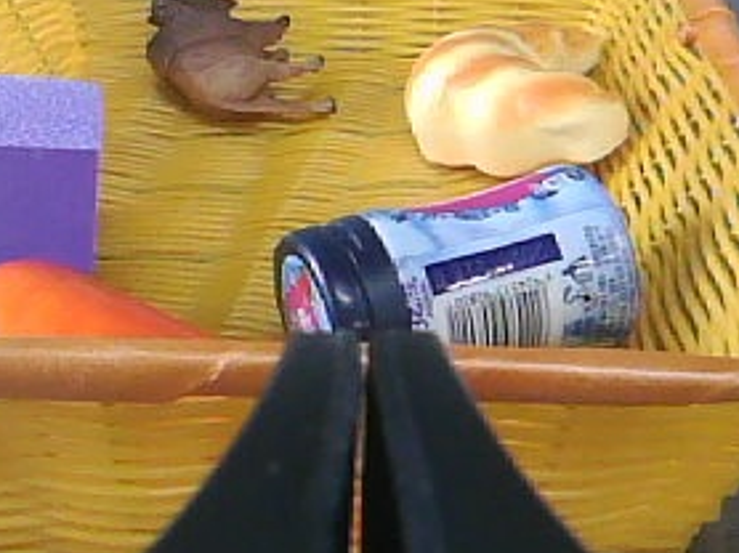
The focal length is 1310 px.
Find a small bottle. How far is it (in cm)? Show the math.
Pixel: (514, 264)
Endpoints: (275, 255), (633, 255)
Apparent size = 633 - 275 = 358 px
Physical size: about 8.7 cm
Distance = focal length * physical size / apparent size = 1310 * 8.7 / 358 = 31.8 cm
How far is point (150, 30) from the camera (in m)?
0.572
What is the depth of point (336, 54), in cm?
57.4
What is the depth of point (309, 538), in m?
0.079
